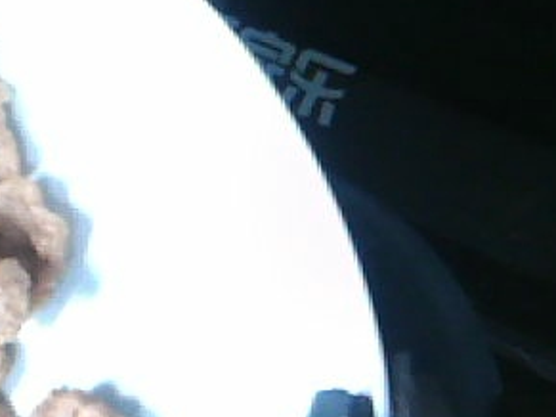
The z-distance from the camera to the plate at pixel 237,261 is 13.1 cm.
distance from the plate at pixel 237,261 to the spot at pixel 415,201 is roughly 7.4 cm
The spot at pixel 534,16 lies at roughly 19.7 cm from the camera.
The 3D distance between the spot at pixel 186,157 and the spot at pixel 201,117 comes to 0.6 cm.
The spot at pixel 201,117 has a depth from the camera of 13.0 cm.
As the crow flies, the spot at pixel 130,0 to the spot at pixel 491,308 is 9.9 cm.
